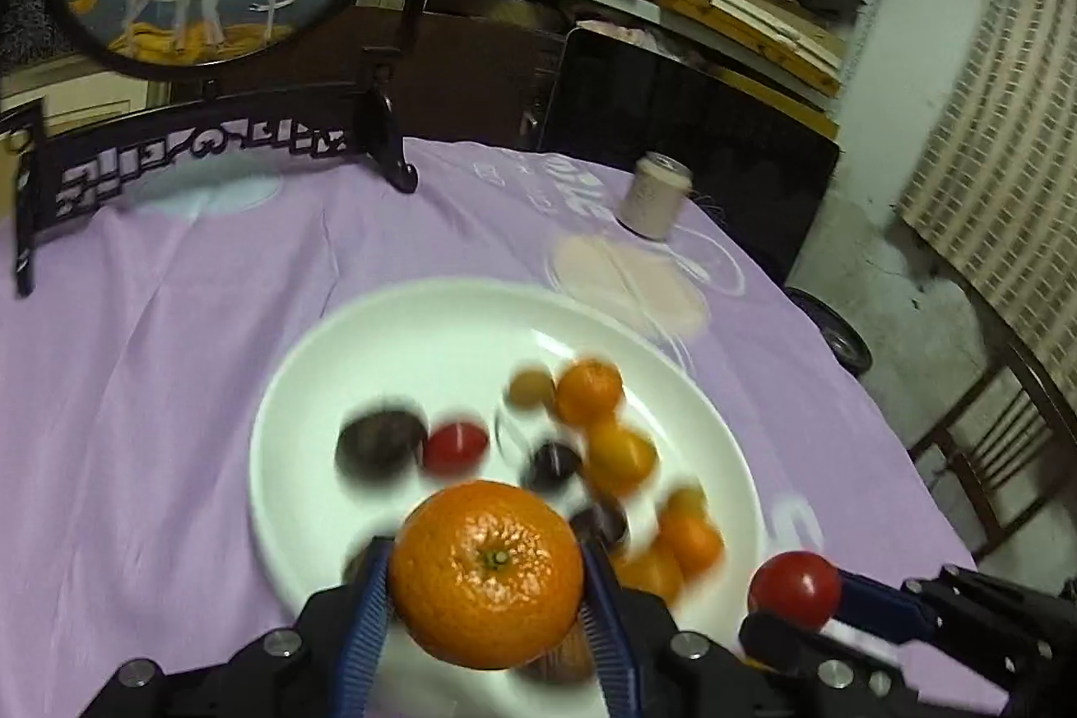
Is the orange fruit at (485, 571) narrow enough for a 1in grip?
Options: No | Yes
No

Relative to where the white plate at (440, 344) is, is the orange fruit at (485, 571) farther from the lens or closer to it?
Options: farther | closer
closer

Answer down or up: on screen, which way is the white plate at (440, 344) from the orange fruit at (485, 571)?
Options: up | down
up

